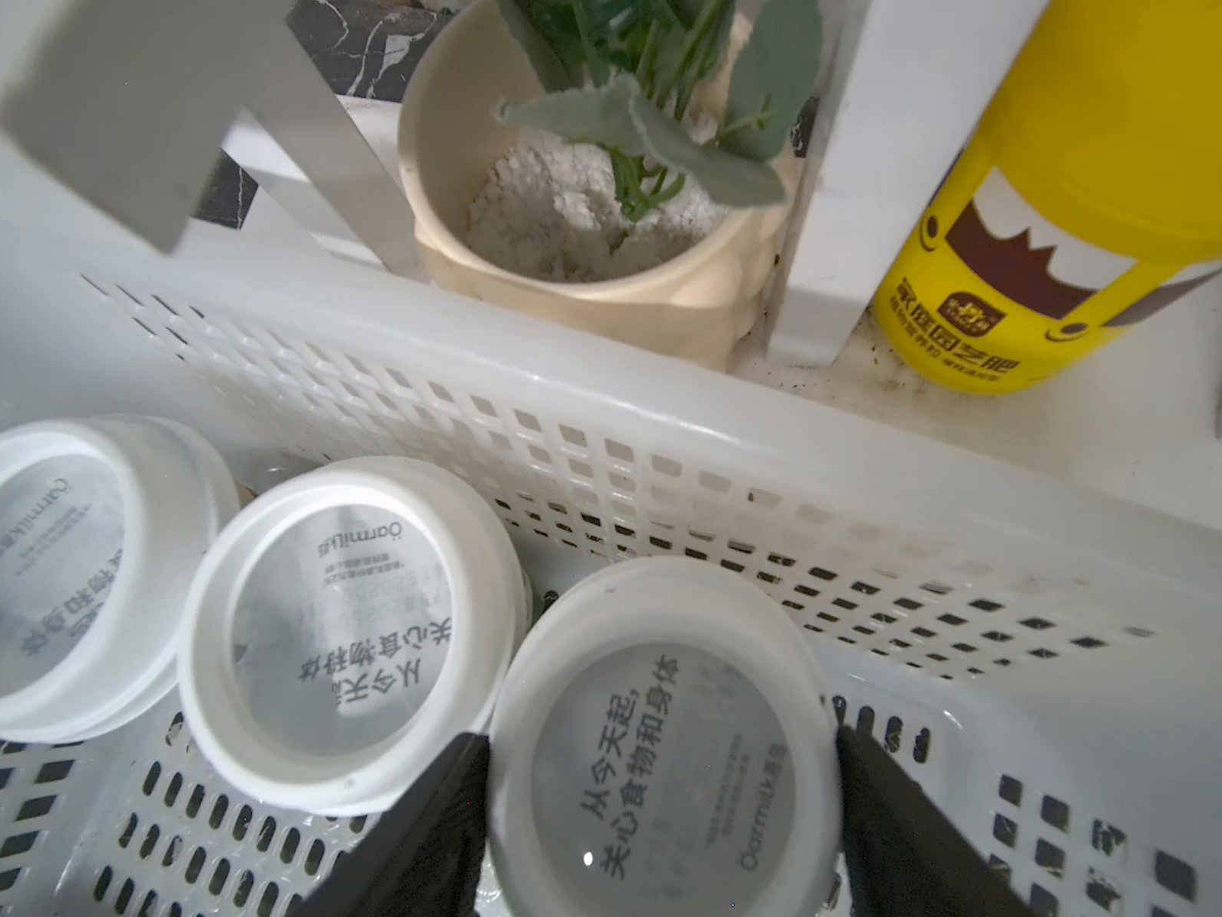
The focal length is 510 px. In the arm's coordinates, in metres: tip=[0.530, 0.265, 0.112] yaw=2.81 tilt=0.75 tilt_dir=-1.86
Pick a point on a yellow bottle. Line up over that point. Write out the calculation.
Yellow bottle: at (1177, 125)
Where the gripper would land: (666, 757)
Gap right in the picture ≈ 0.089 m
Gap up in the picture ≈ 0.100 m
Picture right, in the arm's axes = (cos(yaw), sin(yaw)) = (cos(2.81), sin(2.81)) = (-0.946, 0.326)
Picture up, in the arm's axes = (-sin(yaw), cos(yaw)) = (-0.326, -0.946)
Move = gap right × picture right + gap up × picture up = 0.089 × (-0.946, 0.326) + 0.100 × (-0.326, -0.946) = (-0.117, -0.066) m
Target = tip + move = (0.530, 0.265) + (-0.117, -0.066) = (0.413, 0.199) m
Distance to move = √((-0.117)² + (-0.066)²) = 0.134 m
Lined up already (within 0.02 m)? 0.134 ≥ 0.02, so no
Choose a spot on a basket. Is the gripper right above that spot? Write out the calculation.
Basket: at (1131, 689)
Where the gripper would land: (666, 757)
Gap right in the picture ≈ 0.101 m
Gap up in the picture ≈ 0.010 m
Picture right, in the arm's axes = (cos(yaw), sin(yaw)) = (cos(2.81), sin(2.81)) = (-0.946, 0.326)
Picture up, in the arm's axes = (-sin(yaw), cos(yaw)) = (-0.326, -0.946)
Move = gap right × picture right + gap up × picture up = 0.101 × (-0.946, 0.326) + 0.010 × (-0.326, -0.946) = (-0.099, 0.023) m
Target = tip + move = (0.530, 0.265) + (-0.099, 0.023) = (0.431, 0.288) m
Distance to move = √((-0.099)² + 0.023²) = 0.102 m
Lined up (within 0.02 m)? 0.102 ≥ 0.02, so no
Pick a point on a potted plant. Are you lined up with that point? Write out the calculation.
Potted plant: at (576, 176)
Where the gripper would land: (666, 757)
Gap right in the picture ≈ -0.029 m
Gap up in the picture ≈ 0.142 m
Picture right, in the arm's axes = (cos(yaw), sin(yaw)) = (cos(2.81), sin(2.81)) = (-0.946, 0.326)
Picture up, in the arm's axes = (-sin(yaw), cos(yaw)) = (-0.326, -0.946)
Move = gap right × picture right + gap up × picture up = -0.029 × (-0.946, 0.326) + 0.142 × (-0.326, -0.946) = (-0.019, -0.144) m
Target = tip + move = (0.530, 0.265) + (-0.019, -0.144) = (0.511, 0.121) m
Distance to move = √((-0.019)² + (-0.144)²) = 0.145 m
Lined up (within 0.02 m)? 0.145 ≥ 0.02, so no
